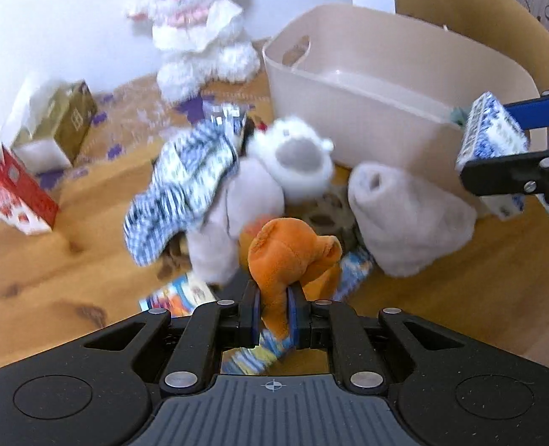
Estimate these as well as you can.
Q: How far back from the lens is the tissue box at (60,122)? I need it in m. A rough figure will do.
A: 0.35 m
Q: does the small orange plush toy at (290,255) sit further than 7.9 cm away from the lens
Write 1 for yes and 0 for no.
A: 1
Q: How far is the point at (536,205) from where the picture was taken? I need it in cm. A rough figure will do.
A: 30 cm
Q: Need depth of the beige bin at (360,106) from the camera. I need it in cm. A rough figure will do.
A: 25 cm
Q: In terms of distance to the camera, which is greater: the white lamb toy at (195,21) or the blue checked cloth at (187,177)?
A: the white lamb toy
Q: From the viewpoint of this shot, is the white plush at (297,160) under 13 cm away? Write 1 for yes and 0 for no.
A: 0
